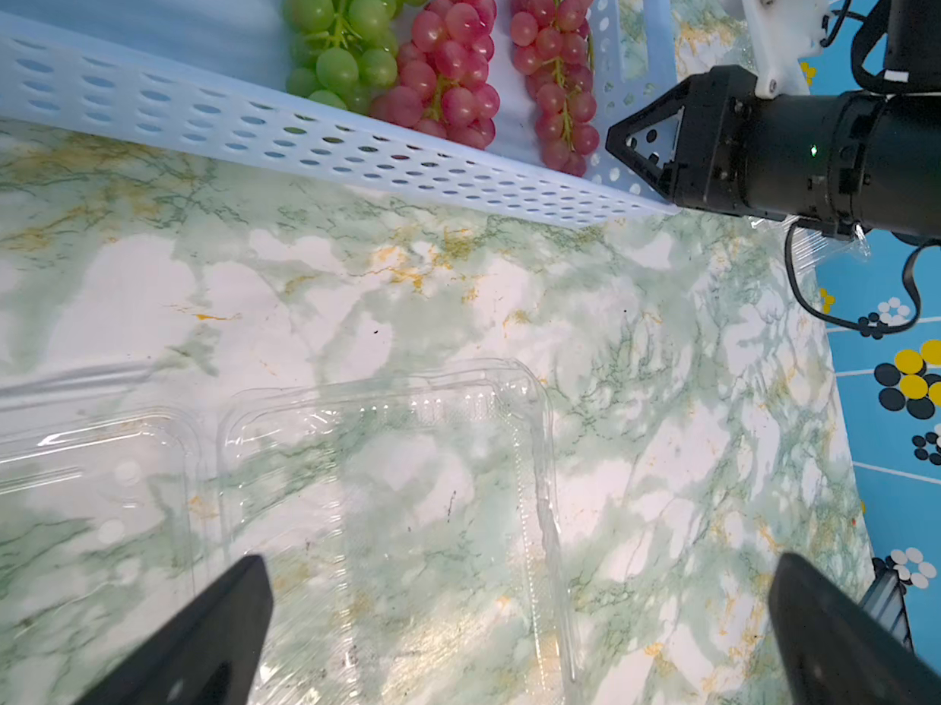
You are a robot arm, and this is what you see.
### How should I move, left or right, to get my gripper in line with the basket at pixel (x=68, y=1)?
left

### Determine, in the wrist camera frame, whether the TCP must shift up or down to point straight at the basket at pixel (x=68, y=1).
up

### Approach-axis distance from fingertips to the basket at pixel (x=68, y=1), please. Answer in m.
0.165

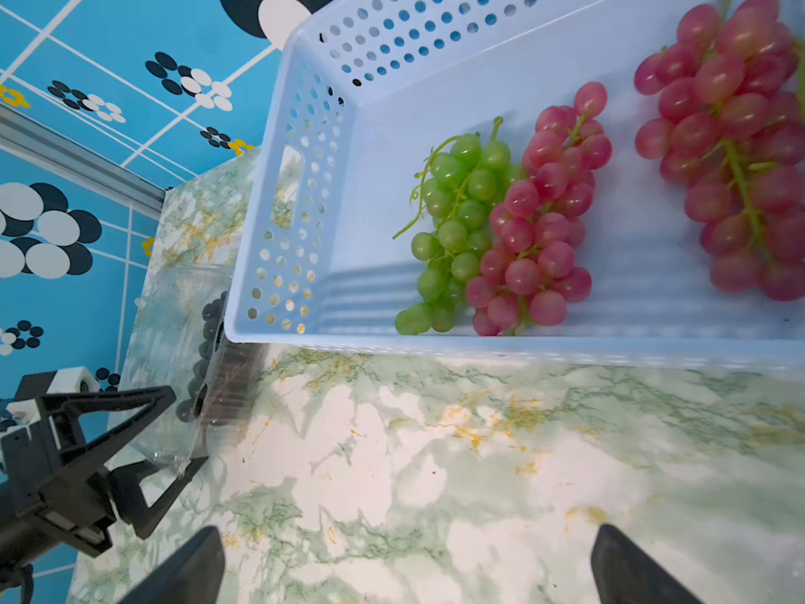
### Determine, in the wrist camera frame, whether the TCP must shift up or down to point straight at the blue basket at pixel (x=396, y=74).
up

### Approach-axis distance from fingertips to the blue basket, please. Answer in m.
0.324

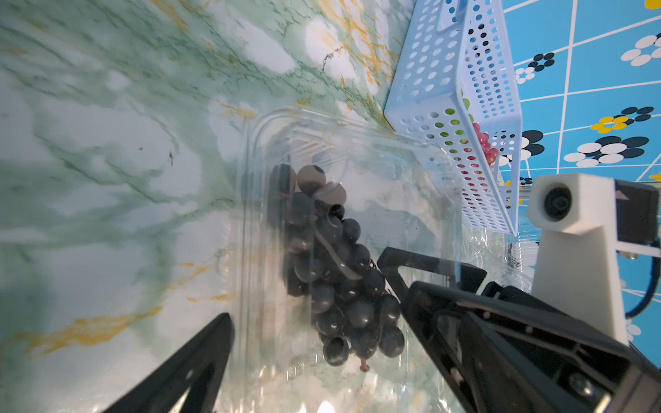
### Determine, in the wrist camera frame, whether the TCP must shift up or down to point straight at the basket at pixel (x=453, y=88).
up

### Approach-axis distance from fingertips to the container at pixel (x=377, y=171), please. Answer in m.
0.170

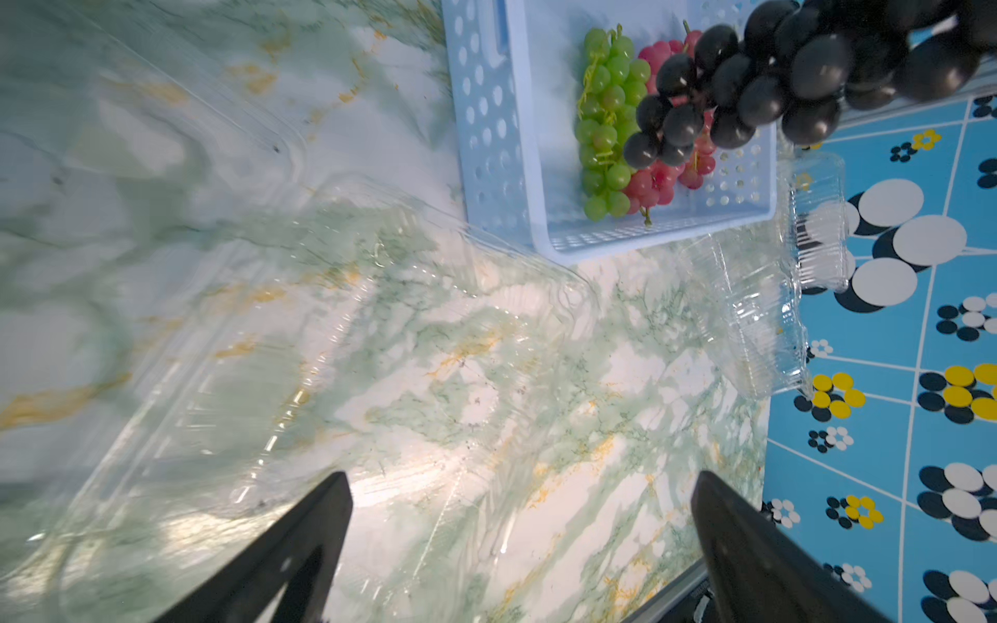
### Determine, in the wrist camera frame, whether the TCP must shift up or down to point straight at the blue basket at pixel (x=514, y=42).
up

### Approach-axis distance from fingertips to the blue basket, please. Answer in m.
0.134

